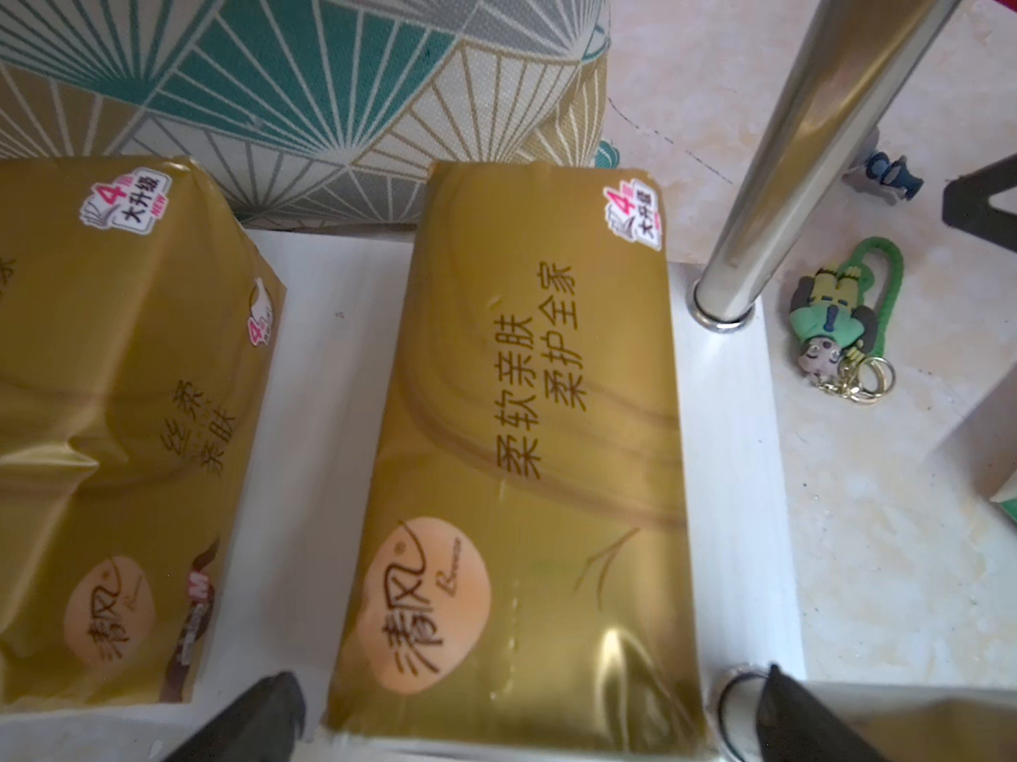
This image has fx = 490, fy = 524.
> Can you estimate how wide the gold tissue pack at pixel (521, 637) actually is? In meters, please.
Approx. 0.075 m.
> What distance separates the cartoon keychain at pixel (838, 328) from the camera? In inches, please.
Approx. 10.9 in.
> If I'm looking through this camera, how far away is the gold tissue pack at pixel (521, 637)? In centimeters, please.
Approx. 9.7 cm.
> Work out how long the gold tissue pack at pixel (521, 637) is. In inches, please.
Approx. 5.6 in.
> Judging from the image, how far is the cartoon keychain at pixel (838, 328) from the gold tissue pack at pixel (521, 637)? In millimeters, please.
Approx. 271 mm.
